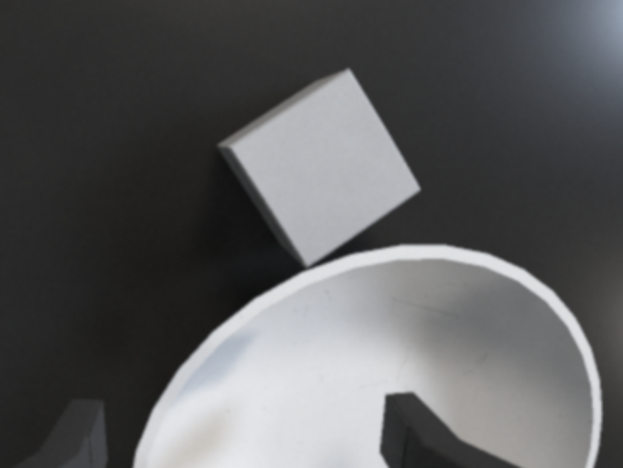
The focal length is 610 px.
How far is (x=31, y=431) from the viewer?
0.160 meters

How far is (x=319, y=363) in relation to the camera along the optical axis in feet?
0.564

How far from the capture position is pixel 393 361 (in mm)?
177

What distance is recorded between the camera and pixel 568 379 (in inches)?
6.61

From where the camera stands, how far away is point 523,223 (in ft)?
0.607

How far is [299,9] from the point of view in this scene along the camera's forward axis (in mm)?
159

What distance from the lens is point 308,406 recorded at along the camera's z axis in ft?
0.569

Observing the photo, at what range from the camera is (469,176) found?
178 mm
